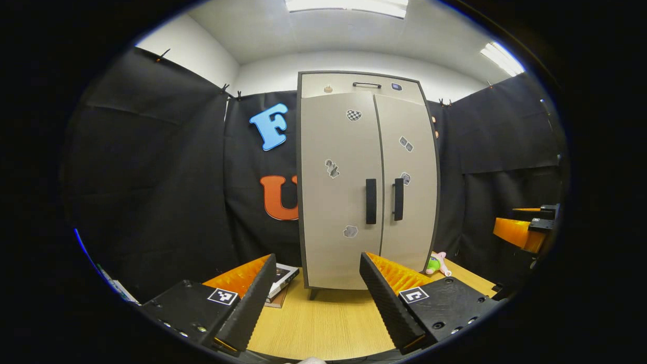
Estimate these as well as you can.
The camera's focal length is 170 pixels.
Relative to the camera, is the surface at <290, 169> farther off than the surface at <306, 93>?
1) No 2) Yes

2

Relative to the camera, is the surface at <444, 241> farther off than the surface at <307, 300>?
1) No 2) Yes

2

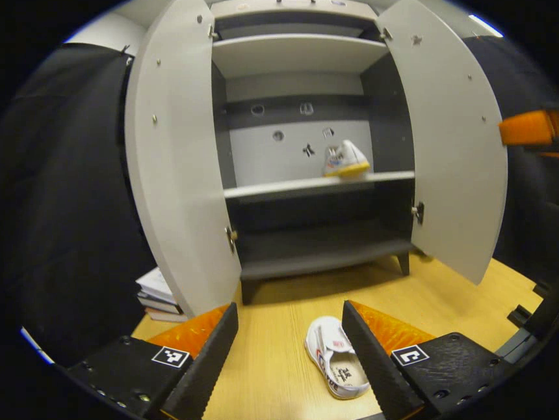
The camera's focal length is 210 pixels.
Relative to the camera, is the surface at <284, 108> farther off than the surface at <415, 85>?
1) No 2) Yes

2

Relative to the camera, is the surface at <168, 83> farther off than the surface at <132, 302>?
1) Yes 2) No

2

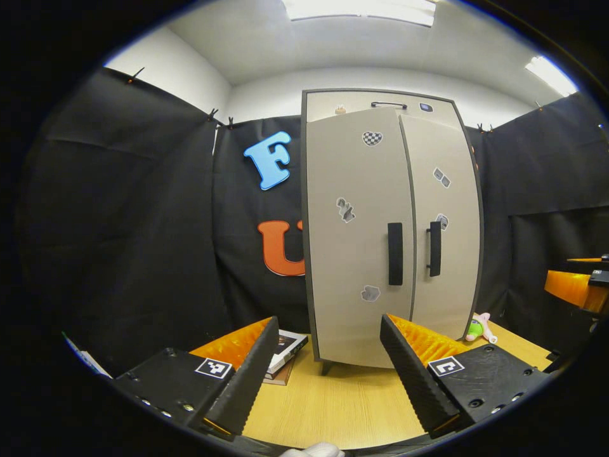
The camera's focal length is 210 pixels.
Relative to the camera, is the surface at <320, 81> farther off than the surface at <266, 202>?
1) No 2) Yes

2

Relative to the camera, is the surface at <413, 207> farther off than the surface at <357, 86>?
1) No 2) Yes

1

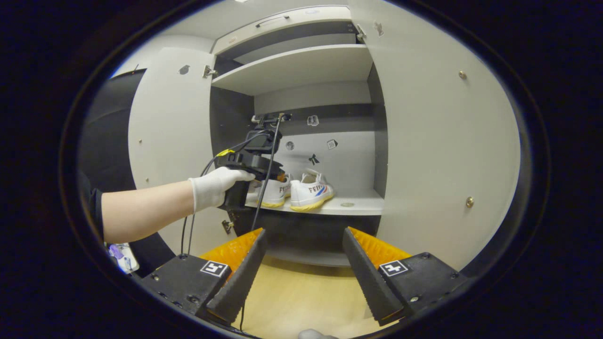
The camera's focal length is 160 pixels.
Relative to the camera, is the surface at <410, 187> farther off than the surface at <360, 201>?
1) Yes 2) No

2

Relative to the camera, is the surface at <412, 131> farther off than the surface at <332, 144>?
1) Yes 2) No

2

